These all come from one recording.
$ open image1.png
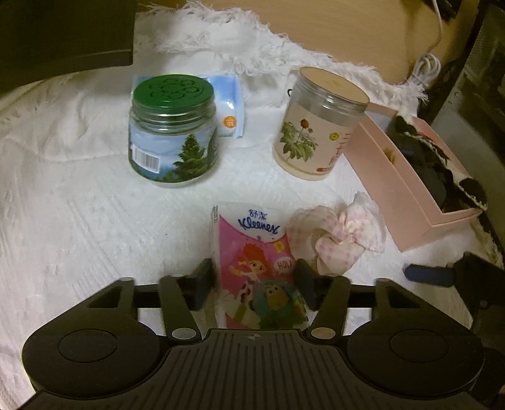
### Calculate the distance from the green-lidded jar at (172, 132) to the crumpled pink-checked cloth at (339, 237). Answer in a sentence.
The Euclidean distance from the green-lidded jar at (172, 132) to the crumpled pink-checked cloth at (339, 237) measures 14.3 cm.

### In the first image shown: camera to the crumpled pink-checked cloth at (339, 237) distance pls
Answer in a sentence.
The estimated depth of the crumpled pink-checked cloth at (339, 237) from the camera is 16.5 cm.

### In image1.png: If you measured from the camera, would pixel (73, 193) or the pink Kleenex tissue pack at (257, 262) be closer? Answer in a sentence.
Checking pixel (73, 193) against the pink Kleenex tissue pack at (257, 262), the one with less depth is the pink Kleenex tissue pack at (257, 262).

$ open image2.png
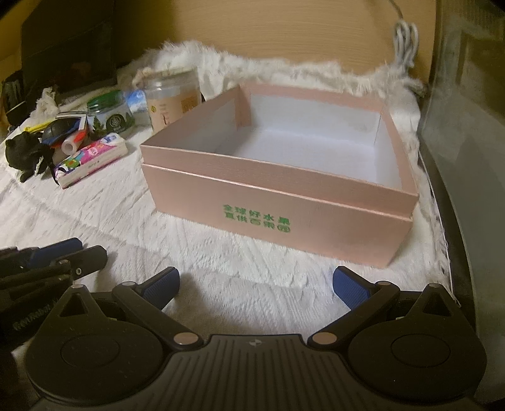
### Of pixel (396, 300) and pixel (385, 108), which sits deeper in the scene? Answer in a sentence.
Of pixel (396, 300) and pixel (385, 108), the one farther from the camera is pixel (385, 108).

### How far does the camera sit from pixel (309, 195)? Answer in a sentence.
The z-distance from the camera to pixel (309, 195) is 13.6 cm.

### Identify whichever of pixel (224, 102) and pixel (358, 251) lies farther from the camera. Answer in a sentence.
Of pixel (224, 102) and pixel (358, 251), the more distant from the viewpoint is pixel (224, 102).

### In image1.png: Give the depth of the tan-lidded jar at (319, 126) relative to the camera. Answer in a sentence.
The depth at the tan-lidded jar at (319, 126) is 20.0 cm.

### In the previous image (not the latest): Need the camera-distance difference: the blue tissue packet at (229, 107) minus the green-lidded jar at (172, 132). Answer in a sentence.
The depth gap between the green-lidded jar at (172, 132) and the farther blue tissue packet at (229, 107) is 10.1 cm.

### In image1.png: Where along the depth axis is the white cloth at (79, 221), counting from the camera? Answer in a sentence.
The white cloth at (79, 221) appears at a camera distance of 16.1 cm.

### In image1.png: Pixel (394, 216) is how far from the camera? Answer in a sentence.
The estimated depth of pixel (394, 216) from the camera is 22.5 cm.

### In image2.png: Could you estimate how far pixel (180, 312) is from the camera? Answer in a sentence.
Pixel (180, 312) appears at a camera distance of 13.6 cm.

